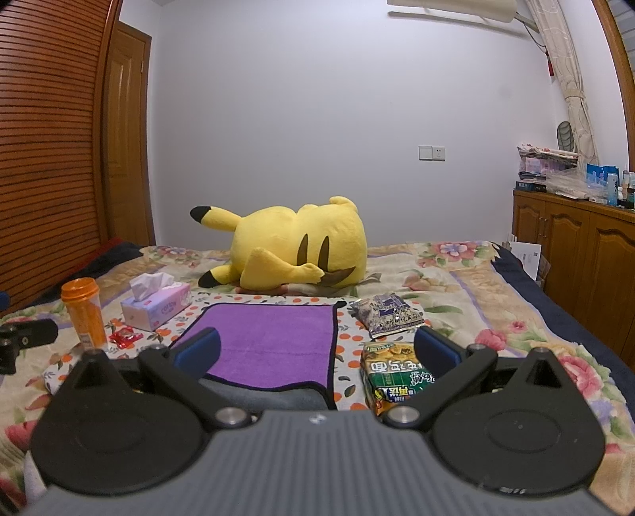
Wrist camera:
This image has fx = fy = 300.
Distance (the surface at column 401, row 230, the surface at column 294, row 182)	0.74 m
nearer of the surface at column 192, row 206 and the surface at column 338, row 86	the surface at column 338, row 86
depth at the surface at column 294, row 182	1.81 m
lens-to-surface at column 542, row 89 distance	1.36 m
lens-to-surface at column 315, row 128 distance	1.70 m
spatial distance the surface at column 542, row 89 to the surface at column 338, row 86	1.50 m
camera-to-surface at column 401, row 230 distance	1.81 m
